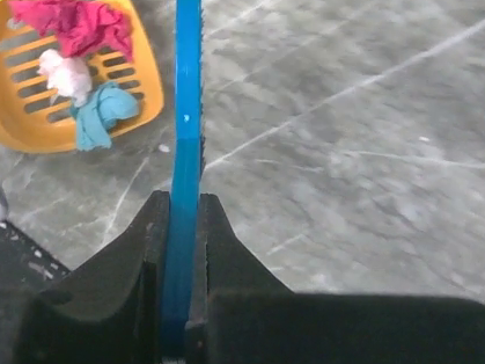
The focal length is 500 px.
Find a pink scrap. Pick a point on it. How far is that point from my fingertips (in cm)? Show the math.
Where the fingertips would meet: at (186, 201), depth ≈ 14.9 cm
Pink scrap: at (89, 27), depth ≈ 30.1 cm
Forward = object depth - fingertip depth = 30.1 - 14.9 = 15.2 cm
Right of the fingertips ≈ -6.4 cm
Down from the fingertips ≈ -8.5 cm
Total distance = √(forward² + right² + down²) = √(15.2² + (-6.4)² + (-8.5)²) = 18.6 cm
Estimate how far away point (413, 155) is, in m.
0.321
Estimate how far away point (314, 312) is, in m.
0.034
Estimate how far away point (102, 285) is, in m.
0.081
